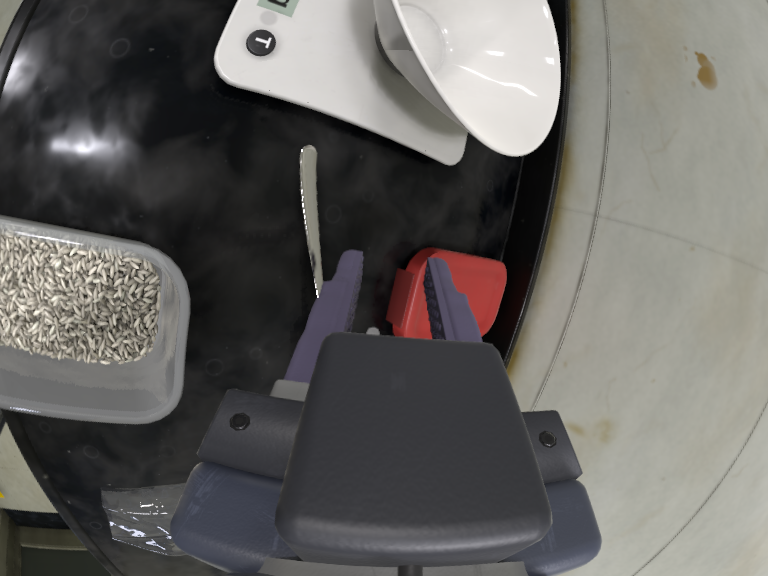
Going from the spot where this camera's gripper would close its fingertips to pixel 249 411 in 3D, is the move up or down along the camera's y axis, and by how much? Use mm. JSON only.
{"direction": "down", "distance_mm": 38}

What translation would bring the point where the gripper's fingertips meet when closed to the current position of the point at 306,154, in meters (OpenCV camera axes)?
(-0.057, -0.077, 0.014)

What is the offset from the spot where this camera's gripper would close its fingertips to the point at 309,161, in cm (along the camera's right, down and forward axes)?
(-5.5, -7.3, 1.7)

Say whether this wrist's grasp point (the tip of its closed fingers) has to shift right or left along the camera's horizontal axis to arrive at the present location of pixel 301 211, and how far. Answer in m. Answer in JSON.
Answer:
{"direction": "left", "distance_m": 0.062}

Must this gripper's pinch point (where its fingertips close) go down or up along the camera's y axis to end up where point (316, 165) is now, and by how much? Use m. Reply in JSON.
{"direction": "up", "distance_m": 0.072}

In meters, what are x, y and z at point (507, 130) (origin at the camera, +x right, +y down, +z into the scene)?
(0.084, -0.107, 0.176)

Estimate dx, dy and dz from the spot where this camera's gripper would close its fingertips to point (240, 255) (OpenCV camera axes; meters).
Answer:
(-0.098, -0.009, 0.011)

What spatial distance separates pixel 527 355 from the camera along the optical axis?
14.68 inches

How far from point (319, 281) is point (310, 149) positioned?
91 mm

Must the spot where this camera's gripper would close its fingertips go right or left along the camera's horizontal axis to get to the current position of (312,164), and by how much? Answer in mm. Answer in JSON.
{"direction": "left", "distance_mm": 53}

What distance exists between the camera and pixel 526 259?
35.9 cm

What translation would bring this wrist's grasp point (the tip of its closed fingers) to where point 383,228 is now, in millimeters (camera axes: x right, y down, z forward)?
(-6, -38, 78)

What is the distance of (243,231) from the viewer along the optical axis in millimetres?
175

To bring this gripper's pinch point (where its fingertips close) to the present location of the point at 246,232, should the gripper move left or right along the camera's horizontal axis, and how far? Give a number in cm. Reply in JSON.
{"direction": "left", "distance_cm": 9.3}

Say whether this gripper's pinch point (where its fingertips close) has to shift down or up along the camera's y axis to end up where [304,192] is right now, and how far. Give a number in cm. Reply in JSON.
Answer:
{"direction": "up", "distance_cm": 5.2}

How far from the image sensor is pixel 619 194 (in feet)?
0.906

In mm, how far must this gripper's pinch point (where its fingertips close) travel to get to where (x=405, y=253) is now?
106

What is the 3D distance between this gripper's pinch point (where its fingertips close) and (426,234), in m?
0.124
